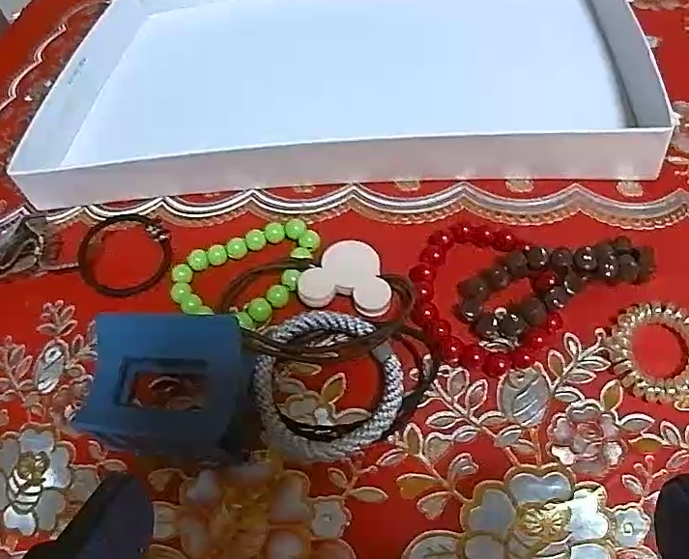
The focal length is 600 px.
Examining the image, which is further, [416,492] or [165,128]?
[165,128]

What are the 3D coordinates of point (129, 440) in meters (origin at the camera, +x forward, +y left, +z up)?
(0.205, 0.080, -0.058)

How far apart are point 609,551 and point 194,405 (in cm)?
16.3

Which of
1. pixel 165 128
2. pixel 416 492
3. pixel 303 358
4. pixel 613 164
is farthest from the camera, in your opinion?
pixel 165 128

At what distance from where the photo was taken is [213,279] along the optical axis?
10.11 inches

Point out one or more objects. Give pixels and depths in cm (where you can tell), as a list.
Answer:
- green bead bracelet (236, 253)
- dark thin bangle (125, 253)
- brown bead bracelet (564, 267)
- red bead bracelet (458, 292)
- shallow white tray (158, 181): 28.2 cm
- blue square clip (163, 388): 23.2 cm

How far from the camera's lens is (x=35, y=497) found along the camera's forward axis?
0.704 ft

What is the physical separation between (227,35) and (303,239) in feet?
0.654

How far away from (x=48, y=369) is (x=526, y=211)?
0.227m

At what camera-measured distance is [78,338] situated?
0.256 m

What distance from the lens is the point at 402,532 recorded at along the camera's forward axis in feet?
0.608

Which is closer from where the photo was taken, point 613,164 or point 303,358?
point 303,358

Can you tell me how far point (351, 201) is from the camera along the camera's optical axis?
10.65 inches

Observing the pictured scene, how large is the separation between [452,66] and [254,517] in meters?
0.250

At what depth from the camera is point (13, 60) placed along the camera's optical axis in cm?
44.3

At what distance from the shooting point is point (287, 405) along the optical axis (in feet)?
0.720

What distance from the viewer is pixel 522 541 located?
176 millimetres

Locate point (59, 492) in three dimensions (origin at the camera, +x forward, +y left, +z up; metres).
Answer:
(0.214, 0.119, -0.085)
